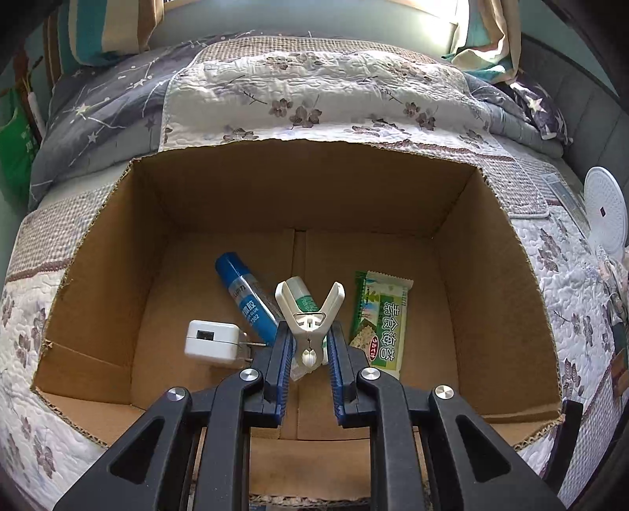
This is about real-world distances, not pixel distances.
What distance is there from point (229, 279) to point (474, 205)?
0.237 metres

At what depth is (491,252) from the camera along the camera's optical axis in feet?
0.529

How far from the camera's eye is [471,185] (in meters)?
0.183

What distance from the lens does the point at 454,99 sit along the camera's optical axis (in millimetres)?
437

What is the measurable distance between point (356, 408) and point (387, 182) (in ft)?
0.632

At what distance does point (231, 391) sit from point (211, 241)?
0.217 m

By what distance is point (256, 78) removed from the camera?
37.9cm

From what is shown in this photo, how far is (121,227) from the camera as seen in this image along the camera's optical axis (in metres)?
0.171

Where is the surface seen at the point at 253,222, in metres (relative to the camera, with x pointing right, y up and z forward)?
(-0.060, 0.048, 0.258)

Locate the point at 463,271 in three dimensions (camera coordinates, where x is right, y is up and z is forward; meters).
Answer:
(0.154, -0.005, 0.204)

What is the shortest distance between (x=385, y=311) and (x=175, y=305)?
204 mm

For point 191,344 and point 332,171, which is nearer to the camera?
point 191,344

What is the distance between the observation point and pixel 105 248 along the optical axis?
0.152m

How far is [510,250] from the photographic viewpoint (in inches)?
5.35

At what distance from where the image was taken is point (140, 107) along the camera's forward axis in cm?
33.6

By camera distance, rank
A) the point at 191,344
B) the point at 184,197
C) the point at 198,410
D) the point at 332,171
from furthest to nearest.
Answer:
the point at 184,197 > the point at 332,171 > the point at 191,344 > the point at 198,410

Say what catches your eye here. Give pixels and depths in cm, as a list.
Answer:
- open cardboard box (491, 298): 15.9 cm
- green seaweed snack packet (381, 318): 20.2 cm
- blue glue bottle (244, 298): 19.8 cm
- white charger plug (212, 342): 14.9 cm
- green-and-white glue stick (304, 300): 20.6 cm

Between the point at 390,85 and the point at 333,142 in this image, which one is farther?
the point at 390,85
